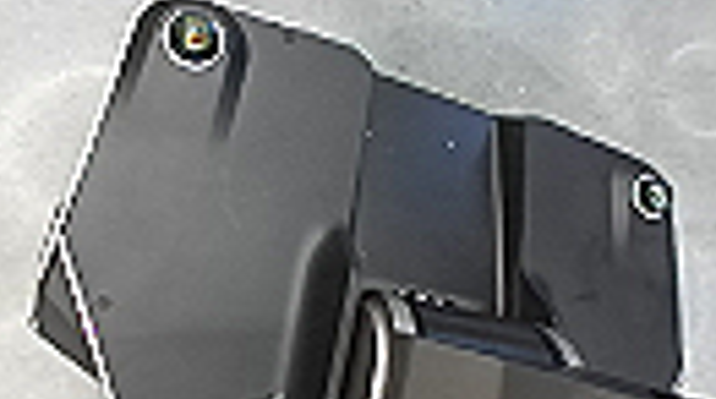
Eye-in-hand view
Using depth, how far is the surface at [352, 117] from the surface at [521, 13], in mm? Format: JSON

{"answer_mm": 647}

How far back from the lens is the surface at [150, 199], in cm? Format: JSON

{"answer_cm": 39.0}

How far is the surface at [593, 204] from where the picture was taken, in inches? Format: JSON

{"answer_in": 22.6}

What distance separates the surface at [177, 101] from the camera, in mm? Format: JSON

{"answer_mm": 414}

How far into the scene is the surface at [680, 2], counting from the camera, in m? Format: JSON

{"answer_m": 1.097}

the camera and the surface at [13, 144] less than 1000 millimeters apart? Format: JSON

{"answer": true}

